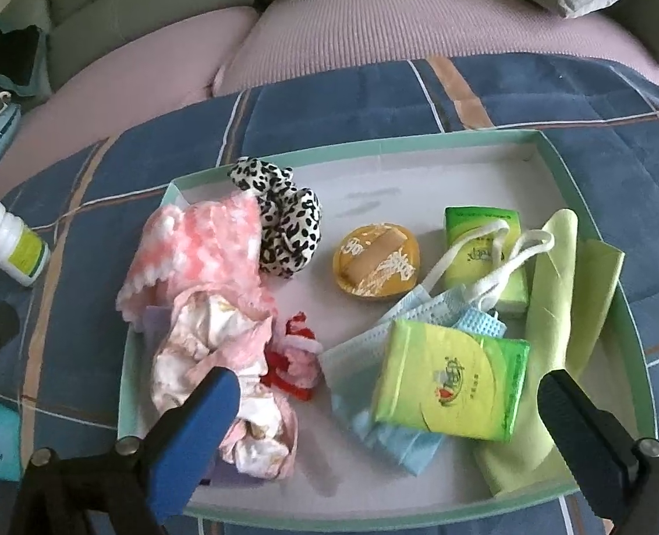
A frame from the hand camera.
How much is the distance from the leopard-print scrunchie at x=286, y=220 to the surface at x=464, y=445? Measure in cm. ~15.9 centimetres
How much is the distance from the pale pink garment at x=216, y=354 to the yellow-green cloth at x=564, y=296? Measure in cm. ~17.3 centimetres
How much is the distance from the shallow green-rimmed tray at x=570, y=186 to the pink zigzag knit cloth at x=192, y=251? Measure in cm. ~23.7 centimetres
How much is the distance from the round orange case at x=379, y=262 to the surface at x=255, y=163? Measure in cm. ~10.1 centimetres
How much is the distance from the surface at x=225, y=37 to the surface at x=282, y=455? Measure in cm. ~75.3 centimetres
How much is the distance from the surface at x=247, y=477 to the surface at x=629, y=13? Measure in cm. ~83.6 centimetres
